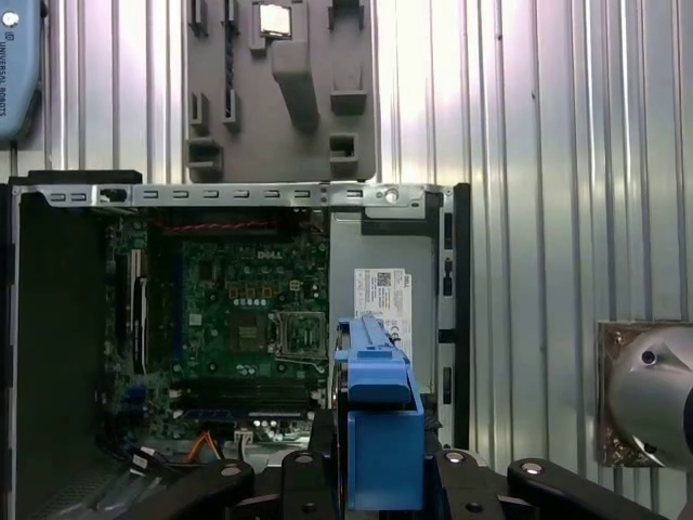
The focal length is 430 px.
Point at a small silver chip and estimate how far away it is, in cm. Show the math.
Position in the image: (275, 16)
Opposite edges: (260, 21), (290, 21)
Size in the image = 290 - 260 = 30 px
Real size ≈ 3.3 cm
Depth = focal length * real size / size in the image = 430 * 3.3 / 30 = 47.3 cm
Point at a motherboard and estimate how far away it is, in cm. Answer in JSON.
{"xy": [218, 320], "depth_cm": 46.3}
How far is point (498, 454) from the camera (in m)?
0.479
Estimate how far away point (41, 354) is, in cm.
34.9
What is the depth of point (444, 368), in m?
0.311
